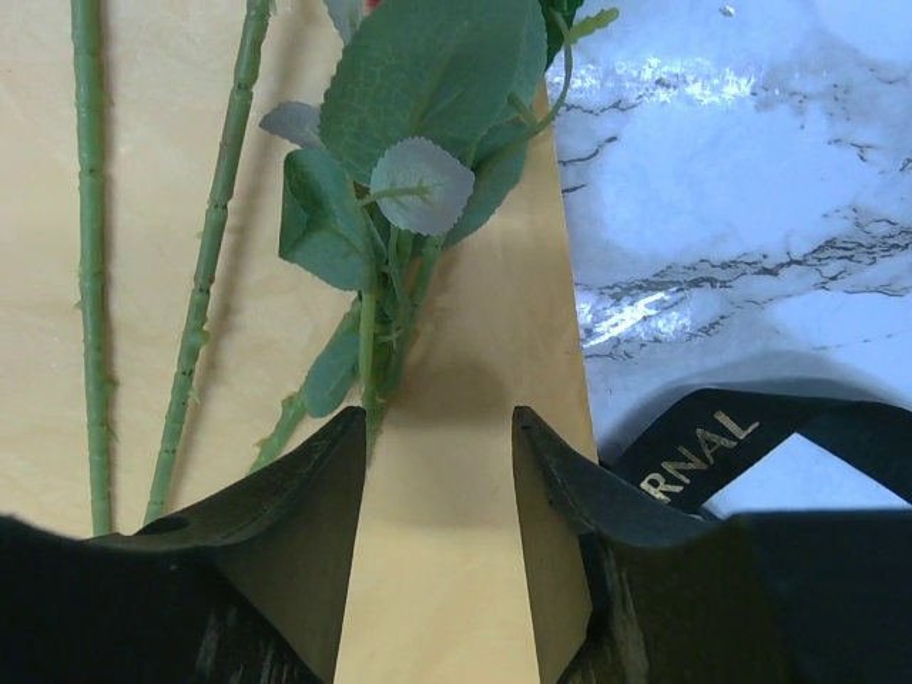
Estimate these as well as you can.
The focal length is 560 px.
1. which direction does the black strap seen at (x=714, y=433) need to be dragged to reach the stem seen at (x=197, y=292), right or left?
left
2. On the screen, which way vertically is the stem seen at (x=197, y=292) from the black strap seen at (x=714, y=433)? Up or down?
up
